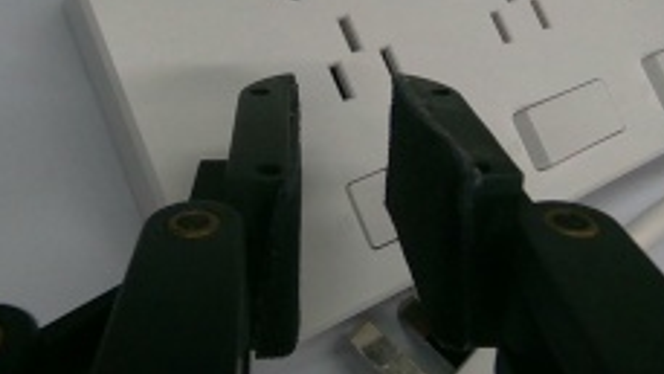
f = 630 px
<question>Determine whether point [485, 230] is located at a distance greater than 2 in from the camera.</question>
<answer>Yes</answer>
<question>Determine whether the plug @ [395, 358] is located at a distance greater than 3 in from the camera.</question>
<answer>Yes</answer>
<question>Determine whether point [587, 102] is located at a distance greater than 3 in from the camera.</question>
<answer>Yes</answer>
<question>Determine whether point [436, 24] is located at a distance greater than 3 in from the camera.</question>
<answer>Yes</answer>
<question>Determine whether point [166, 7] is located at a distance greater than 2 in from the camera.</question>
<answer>Yes</answer>
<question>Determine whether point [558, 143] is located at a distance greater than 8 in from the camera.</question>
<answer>No</answer>
